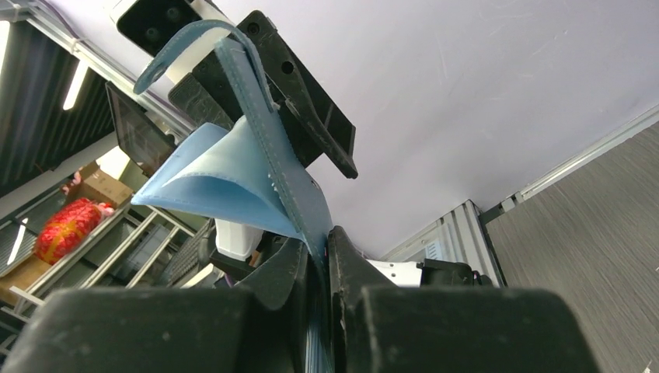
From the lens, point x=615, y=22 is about 51.4cm away.
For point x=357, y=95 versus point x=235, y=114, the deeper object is point x=357, y=95.
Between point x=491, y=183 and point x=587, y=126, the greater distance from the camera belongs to point x=491, y=183.
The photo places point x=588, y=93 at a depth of 57.7cm.
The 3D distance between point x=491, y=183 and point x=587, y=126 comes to 19.2cm.
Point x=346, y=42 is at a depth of 59.1cm.
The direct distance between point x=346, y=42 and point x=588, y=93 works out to 42.9cm.
